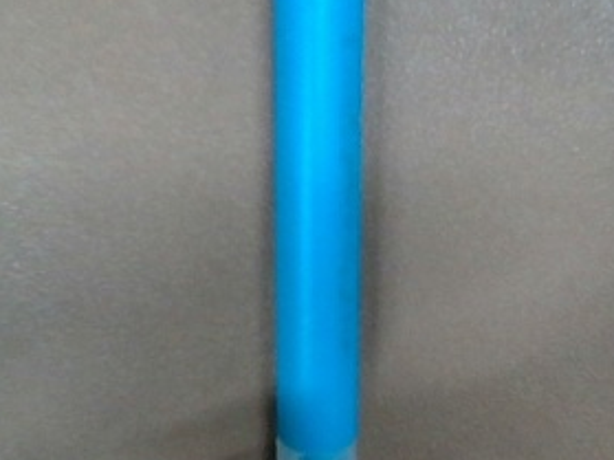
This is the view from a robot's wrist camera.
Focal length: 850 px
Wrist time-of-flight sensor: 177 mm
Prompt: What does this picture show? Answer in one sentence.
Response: It shows a close view of a long, bright blue rod-shaped object on a plain grey-brown surface.

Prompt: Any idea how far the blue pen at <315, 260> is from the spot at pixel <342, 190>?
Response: ~1.3cm

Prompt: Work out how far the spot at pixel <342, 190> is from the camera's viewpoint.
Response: ~14.8cm

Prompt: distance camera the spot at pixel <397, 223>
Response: ~16.0cm

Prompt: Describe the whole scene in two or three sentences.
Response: A bright blue, rod-shaped object, which may be a pen or marker, runs straight up and down through the middle of the view. Its lower end changes to a paler, greyish part at the bottom edge. The surface behind it is a plain grey-brown, and the picture is a little blurry.

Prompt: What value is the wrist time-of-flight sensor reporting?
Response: 177 mm

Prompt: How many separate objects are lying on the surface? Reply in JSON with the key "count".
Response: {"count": 1}

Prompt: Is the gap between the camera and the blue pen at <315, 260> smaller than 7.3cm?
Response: no

